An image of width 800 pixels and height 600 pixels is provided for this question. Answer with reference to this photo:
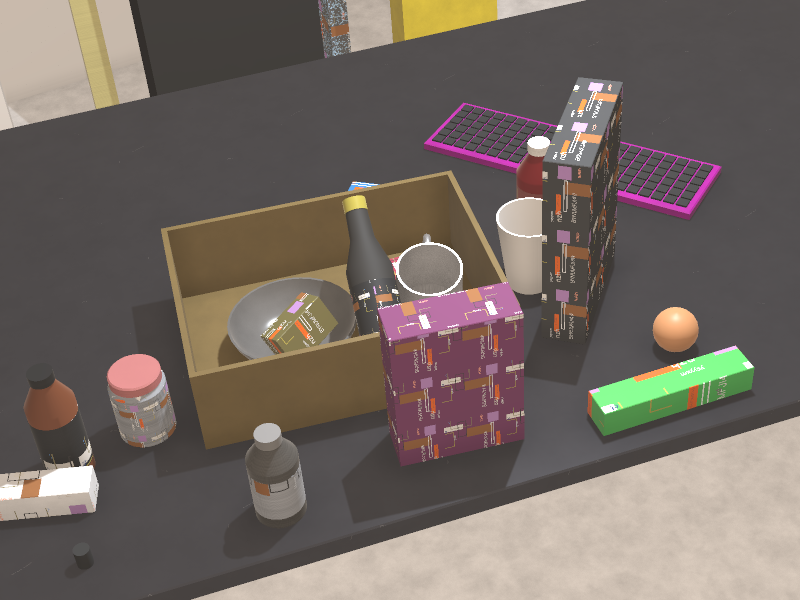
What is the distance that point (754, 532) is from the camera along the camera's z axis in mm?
2603

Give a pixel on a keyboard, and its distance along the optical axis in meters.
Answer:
(638,164), 1.960 meters

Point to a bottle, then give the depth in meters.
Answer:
(56, 421), 1.497 meters

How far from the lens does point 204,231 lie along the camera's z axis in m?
1.752

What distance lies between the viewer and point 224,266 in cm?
179.6

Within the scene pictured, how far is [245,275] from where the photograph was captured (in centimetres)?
181.4

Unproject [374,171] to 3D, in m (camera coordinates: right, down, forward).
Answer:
(-0.039, -0.197, 2.021)

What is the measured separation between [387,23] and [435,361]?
2994 mm

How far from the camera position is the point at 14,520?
5.009 ft

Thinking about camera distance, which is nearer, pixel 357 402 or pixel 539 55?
pixel 357 402

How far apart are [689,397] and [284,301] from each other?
54.6 cm

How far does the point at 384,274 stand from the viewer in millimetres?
1638

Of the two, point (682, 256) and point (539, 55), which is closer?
point (682, 256)

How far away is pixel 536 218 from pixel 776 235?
1.142 ft

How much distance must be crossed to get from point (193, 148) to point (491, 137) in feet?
1.563

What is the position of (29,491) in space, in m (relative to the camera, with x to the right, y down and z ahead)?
(-0.425, 0.220, 1.511)

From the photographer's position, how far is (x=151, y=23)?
304.0 centimetres

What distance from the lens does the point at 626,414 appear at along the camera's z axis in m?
1.556

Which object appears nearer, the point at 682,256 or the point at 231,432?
the point at 231,432
